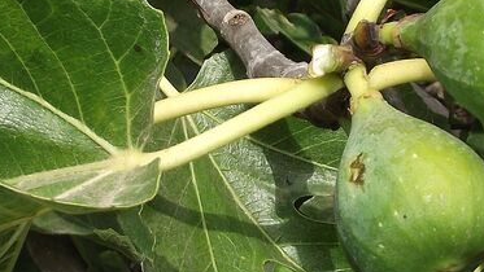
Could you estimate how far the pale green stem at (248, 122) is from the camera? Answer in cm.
43 cm
